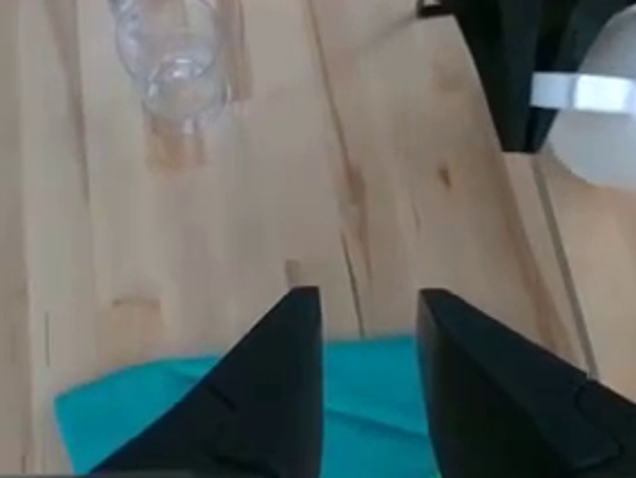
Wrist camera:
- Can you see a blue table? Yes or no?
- no
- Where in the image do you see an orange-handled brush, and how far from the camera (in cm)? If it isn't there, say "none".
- none
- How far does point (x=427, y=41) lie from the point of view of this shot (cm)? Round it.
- around 57 centimetres
